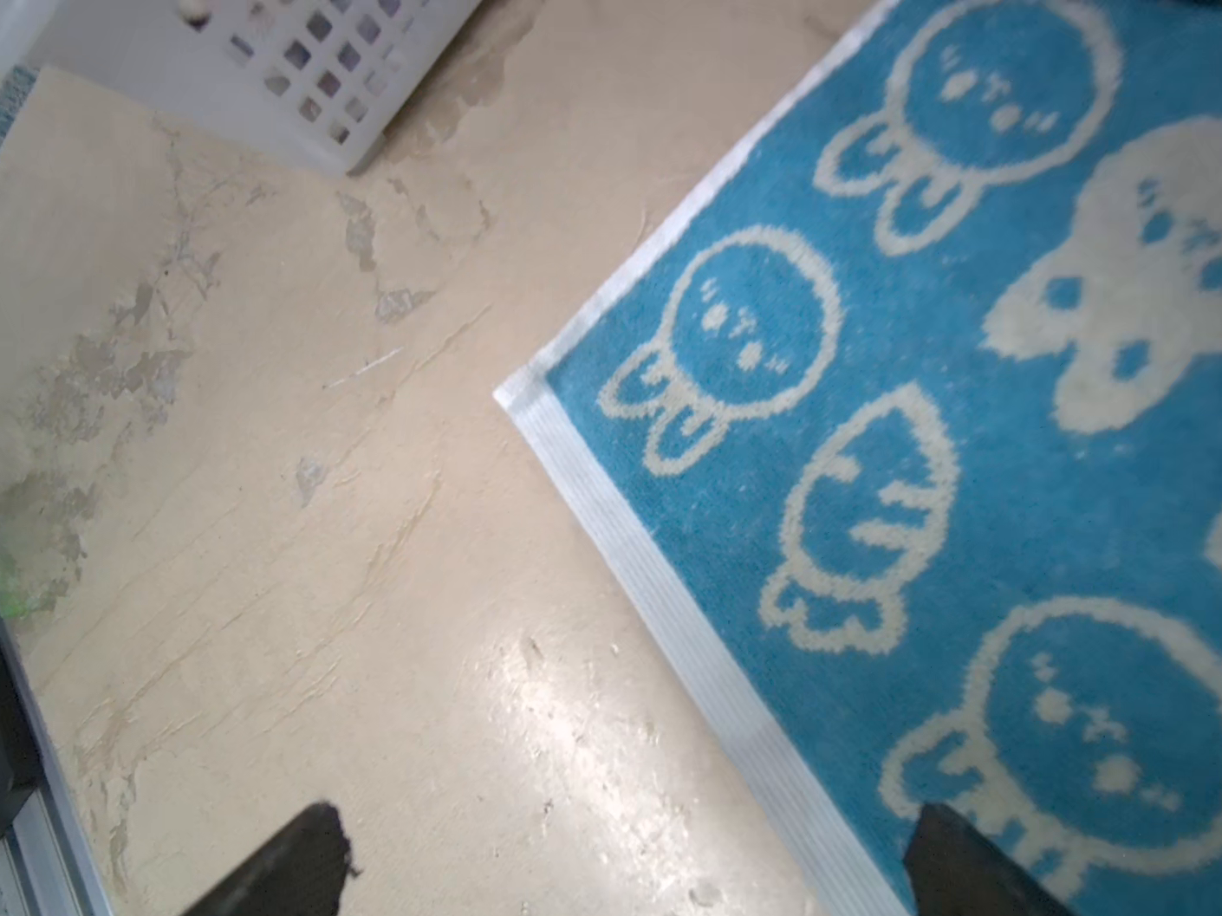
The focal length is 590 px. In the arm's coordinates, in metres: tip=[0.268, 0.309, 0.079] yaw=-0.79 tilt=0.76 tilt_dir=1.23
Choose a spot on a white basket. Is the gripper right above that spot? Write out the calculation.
White basket: at (293, 77)
Where the gripper would land: (715, 768)
Gap right in the picture ~ -0.118 m
Gap up in the picture ~ 0.196 m
Picture right, in the arm's axes = (cos(yaw), sin(yaw)) = (cos(-0.79), sin(-0.79)) = (0.704, -0.710)
Picture up, in the arm's axes = (-sin(yaw), cos(yaw)) = (0.710, 0.704)
Move = gap right * picture right + gap up * picture up = -0.118 * (0.704, -0.710) + 0.196 * (0.710, 0.704) = (0.056, 0.222) m
Goal = tip + move = (0.268, 0.309) + (0.056, 0.222) = (0.324, 0.531) m
Length of the move = sqrt(0.056**2 + 0.222**2) = 0.229 m
Lined up (within 0.02 m)? 0.229 >= 0.02, so no
